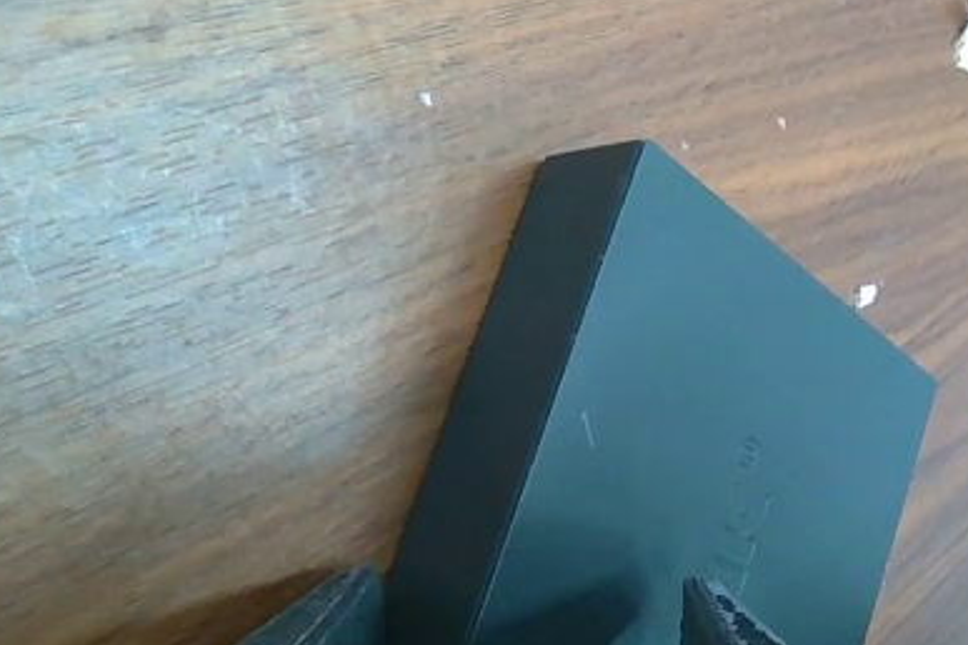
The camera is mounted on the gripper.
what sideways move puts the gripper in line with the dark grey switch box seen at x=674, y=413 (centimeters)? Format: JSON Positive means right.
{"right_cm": 2.3}
